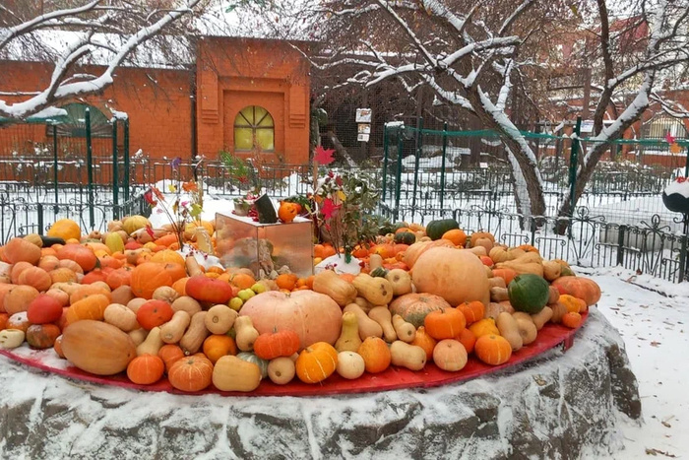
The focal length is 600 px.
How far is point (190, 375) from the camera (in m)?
3.197
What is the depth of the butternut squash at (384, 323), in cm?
387.5
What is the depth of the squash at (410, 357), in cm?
355.9
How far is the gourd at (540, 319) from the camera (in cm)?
419.9
